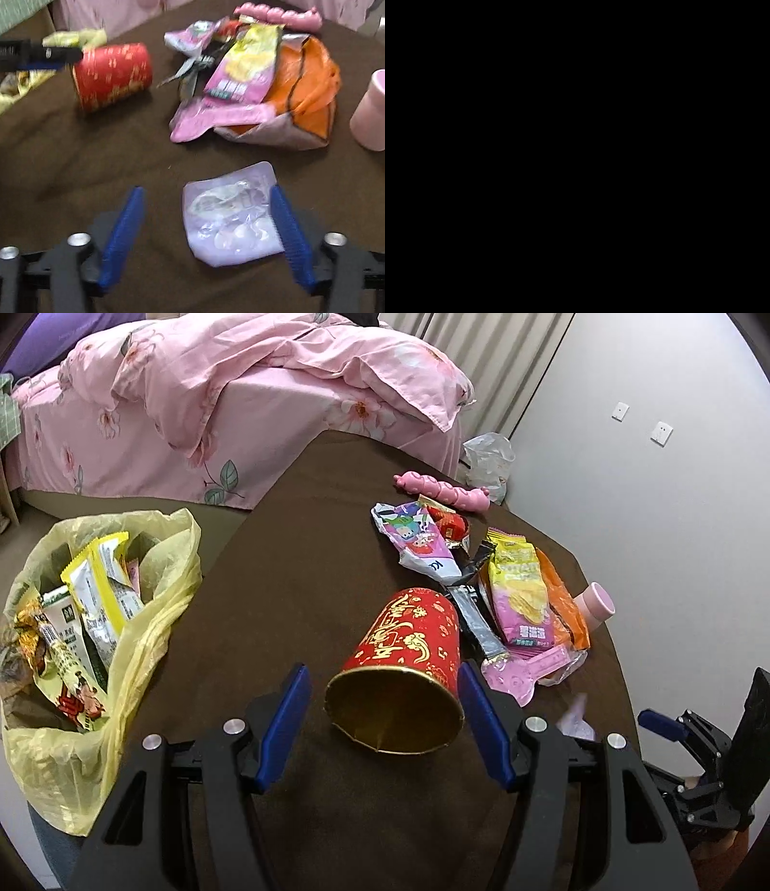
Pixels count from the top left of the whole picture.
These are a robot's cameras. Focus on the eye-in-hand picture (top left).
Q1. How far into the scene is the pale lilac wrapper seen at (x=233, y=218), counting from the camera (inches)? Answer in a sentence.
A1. The depth is 7.5in.

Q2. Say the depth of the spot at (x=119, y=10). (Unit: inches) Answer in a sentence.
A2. The camera is 34.4in from the spot at (x=119, y=10).

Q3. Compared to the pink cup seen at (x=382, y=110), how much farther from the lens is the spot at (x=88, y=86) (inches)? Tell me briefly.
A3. Around 1.9in, I think.

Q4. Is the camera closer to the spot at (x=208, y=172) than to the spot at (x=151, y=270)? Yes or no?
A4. No

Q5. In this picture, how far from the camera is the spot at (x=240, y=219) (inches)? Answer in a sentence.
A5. It's roughly 7.5in from the lens.

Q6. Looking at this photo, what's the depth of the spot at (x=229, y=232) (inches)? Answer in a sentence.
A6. I'd estimate 7.2in.

